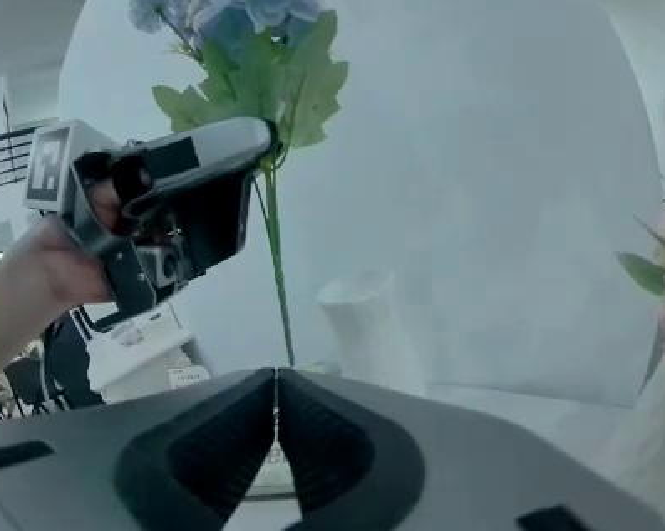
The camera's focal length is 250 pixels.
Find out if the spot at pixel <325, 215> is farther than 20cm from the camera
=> Yep.
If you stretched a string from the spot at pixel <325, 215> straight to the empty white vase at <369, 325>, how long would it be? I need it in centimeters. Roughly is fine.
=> 21cm.
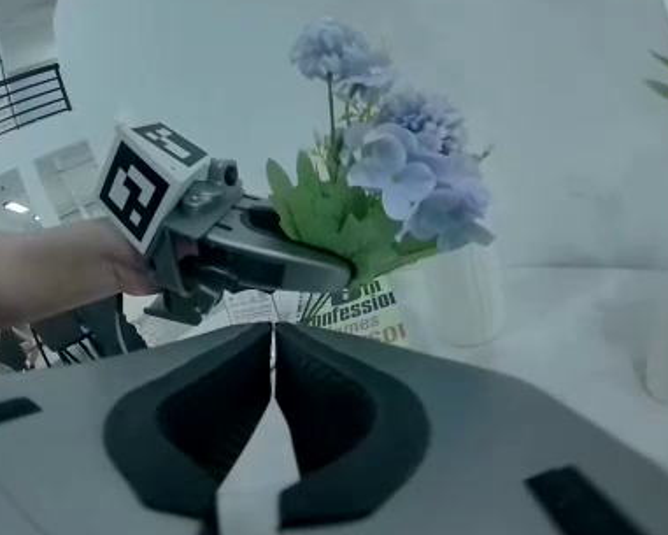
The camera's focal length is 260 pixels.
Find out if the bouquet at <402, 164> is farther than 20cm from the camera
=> Nope.
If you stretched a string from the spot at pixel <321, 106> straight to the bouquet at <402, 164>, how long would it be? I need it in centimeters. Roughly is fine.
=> 39cm.
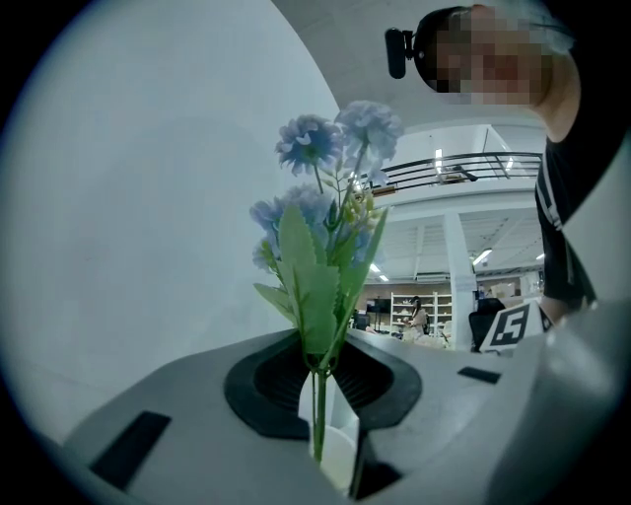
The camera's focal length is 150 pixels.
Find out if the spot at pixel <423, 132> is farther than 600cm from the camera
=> Nope.
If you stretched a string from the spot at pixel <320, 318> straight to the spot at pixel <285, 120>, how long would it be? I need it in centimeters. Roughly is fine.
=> 38cm.
